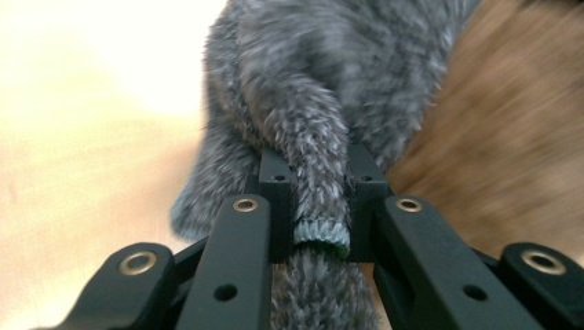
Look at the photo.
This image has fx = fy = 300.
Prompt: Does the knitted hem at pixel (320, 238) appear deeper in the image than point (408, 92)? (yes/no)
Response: no

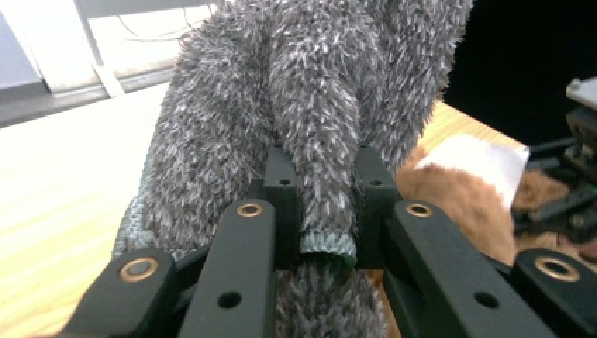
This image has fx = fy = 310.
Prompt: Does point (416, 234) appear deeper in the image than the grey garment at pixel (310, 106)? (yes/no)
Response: no

